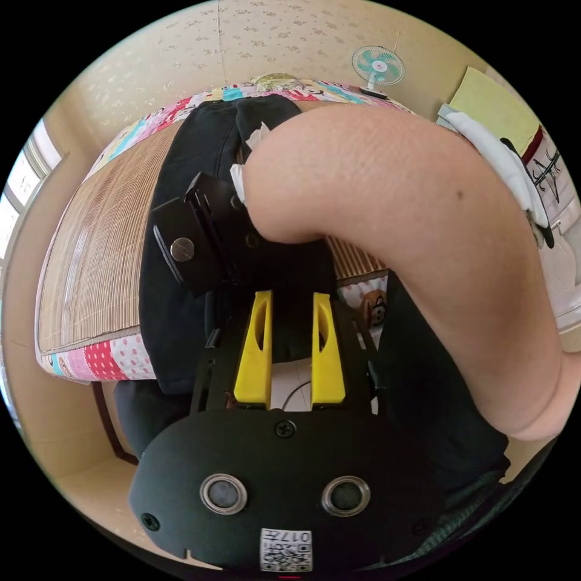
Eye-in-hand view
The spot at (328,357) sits 7.7 cm from the camera.
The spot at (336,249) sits 22.9 cm from the camera.
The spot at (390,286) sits 21.9 cm from the camera.
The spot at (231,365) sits 7.1 cm from the camera.
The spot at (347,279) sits 21.8 cm from the camera.
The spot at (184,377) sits 16.9 cm from the camera.
